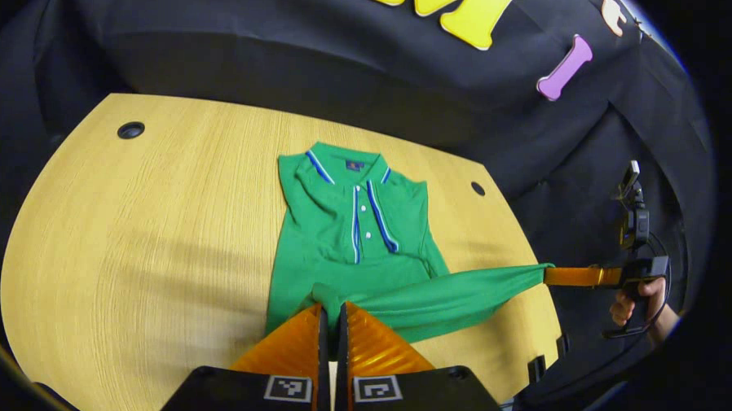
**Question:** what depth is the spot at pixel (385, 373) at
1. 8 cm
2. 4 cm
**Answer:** 1. 8 cm

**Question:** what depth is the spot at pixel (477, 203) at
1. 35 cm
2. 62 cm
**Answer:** 2. 62 cm

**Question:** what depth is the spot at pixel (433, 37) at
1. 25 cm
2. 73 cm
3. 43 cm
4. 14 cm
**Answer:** 3. 43 cm

